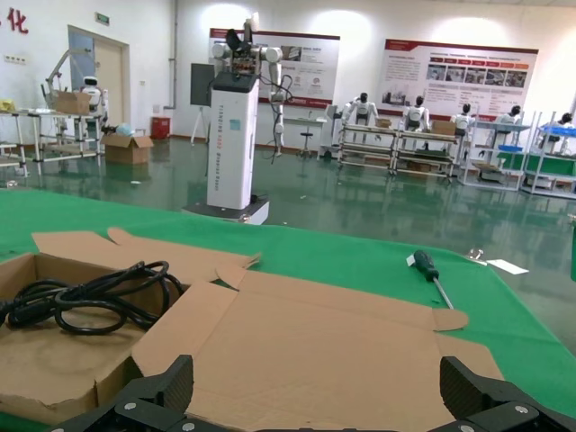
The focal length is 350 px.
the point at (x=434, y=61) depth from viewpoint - 5.9 m
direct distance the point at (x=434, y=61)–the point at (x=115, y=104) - 5.4 m
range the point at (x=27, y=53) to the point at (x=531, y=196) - 7.3 m
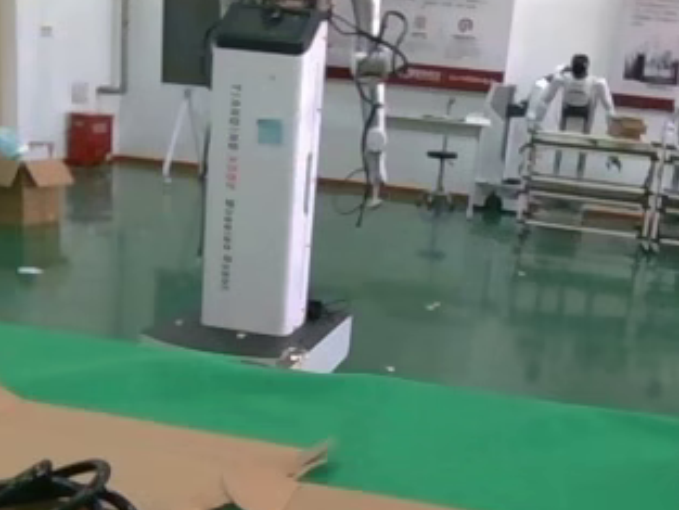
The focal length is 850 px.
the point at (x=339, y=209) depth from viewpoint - 6.2 m
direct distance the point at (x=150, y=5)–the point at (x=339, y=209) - 2.4 m
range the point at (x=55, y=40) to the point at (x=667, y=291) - 4.8 m
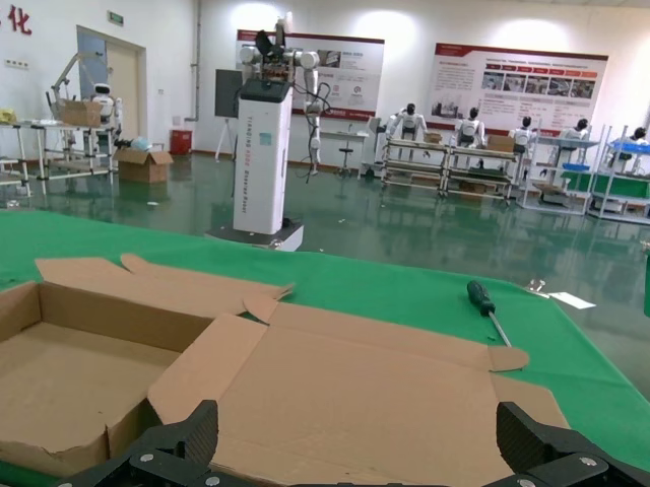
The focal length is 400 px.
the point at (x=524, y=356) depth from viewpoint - 0.5 m
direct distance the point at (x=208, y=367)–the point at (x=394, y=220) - 4.1 m
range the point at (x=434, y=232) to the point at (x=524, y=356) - 3.7 m
